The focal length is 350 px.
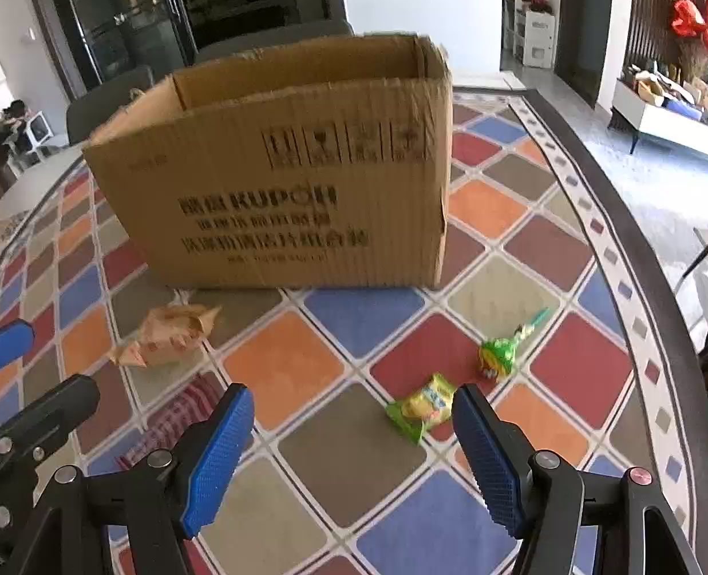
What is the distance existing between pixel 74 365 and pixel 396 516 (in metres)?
0.296

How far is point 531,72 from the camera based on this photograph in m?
2.456

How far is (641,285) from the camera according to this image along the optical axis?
0.732ft

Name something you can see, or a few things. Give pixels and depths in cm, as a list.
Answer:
- tan snack bag (165,336): 19.9 cm
- green candy (503,351): 18.8 cm
- open cardboard box (285,173): 17.7 cm
- dark red packet (177,413): 20.3 cm
- green-yellow packet (426,408): 18.2 cm
- chequered tablecloth (366,310): 24.5 cm

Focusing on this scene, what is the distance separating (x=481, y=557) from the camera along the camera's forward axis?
0.136 meters

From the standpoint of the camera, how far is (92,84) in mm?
1273

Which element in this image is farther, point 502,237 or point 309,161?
point 502,237

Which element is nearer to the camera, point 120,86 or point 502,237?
point 502,237

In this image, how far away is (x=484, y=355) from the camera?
193 mm

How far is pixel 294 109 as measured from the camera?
14.8 cm

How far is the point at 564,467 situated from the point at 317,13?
1.610m

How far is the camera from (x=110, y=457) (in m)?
0.189

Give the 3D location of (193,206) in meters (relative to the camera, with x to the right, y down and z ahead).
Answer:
(-0.099, -0.050, 0.199)

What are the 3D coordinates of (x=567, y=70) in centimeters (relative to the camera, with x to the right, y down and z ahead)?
(194.6, -198.7, 233.1)

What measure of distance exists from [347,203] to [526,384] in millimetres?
154

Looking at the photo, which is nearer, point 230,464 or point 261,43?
point 230,464

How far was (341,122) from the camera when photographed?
0.151 meters

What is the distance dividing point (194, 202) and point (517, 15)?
3.787 metres
